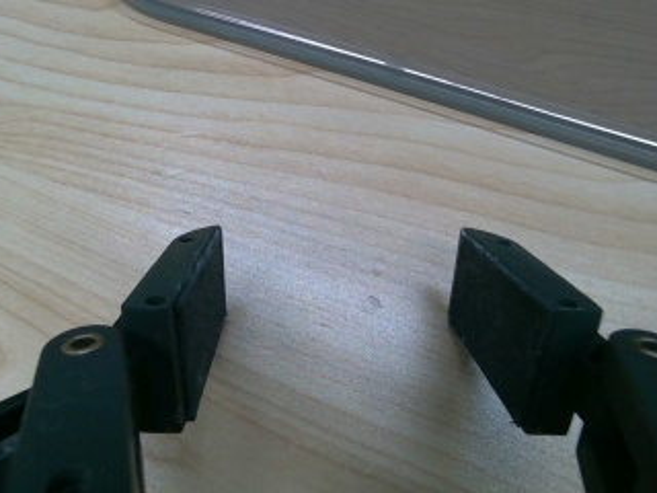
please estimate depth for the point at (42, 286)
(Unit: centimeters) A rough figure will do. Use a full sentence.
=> In this image, the depth of the point at (42, 286) is roughly 11 cm.
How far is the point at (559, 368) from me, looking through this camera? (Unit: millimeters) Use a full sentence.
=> The z-distance from the camera to the point at (559, 368) is 67 mm.
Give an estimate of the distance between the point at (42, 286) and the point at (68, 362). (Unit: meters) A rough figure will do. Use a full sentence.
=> A straight line from the point at (42, 286) to the point at (68, 362) would be 0.06 m long.
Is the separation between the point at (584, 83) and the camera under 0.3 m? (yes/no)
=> Yes
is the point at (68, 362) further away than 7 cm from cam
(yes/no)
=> No
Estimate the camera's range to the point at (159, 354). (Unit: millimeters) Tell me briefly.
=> The point at (159, 354) is at a depth of 64 mm.
